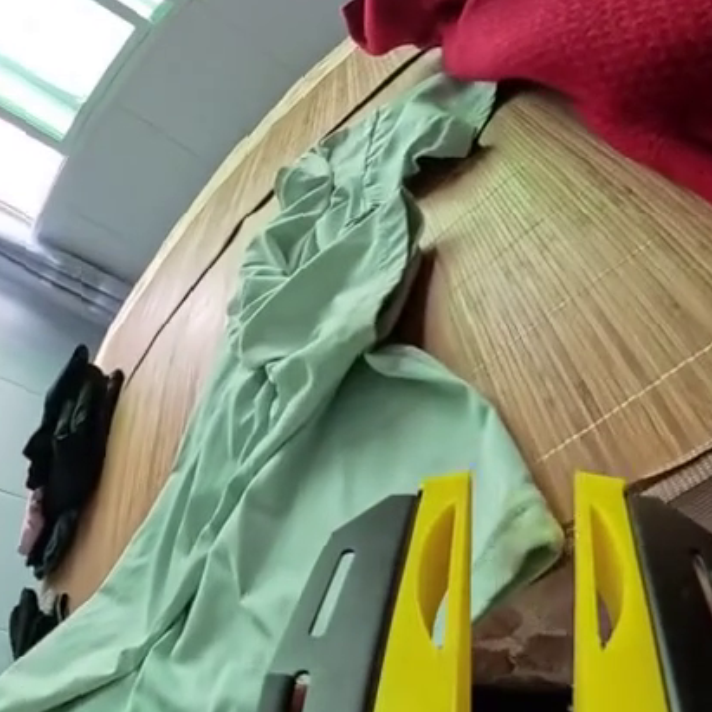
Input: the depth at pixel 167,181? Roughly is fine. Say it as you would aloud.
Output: Three hundred nine centimetres
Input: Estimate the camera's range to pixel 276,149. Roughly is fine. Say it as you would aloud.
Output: One hundred thirty-one centimetres
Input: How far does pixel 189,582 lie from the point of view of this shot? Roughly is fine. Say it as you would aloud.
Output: Fifty-one centimetres
